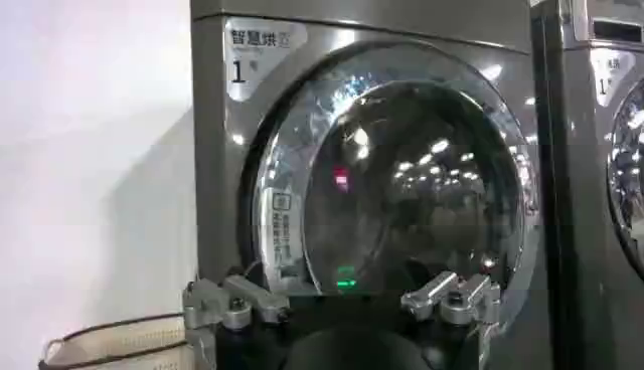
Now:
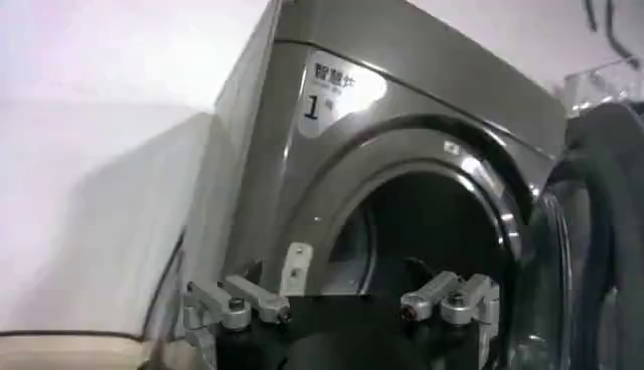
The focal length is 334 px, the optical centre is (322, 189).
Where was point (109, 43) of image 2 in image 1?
[93, 67]
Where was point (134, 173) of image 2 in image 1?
[150, 177]
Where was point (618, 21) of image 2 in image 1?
out of view
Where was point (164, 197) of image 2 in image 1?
[182, 191]
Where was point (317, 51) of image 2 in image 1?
[230, 19]
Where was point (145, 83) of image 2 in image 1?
[135, 94]
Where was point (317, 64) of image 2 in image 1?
[233, 31]
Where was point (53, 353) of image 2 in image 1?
[131, 337]
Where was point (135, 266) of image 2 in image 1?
[175, 256]
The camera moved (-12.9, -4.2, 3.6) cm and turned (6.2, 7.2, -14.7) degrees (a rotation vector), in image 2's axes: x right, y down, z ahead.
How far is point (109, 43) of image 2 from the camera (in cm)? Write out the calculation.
Match in image 1: (93, 67)
Lens distortion: small
With the camera's turn undone = (93, 67) rotated by (-6.2, -7.2, 14.7) degrees = (75, 36)
Parallax in x = 75 - 109 = -34 px
Pixels from centre = 75 - 322 = -247 px
Depth = (focal length · move right - pixels from centre · move ahead) / parallax = (334 · (-12.9) - (-247) · 3.6) / (-34) = (-4308.6 - (-889.2)) / (-34) = -3419.4 / (-34) = 100.6 cm
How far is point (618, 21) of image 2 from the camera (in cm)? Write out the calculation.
Match in image 1: out of view, so can't triangulate
Depth ≈ 276.7 cm
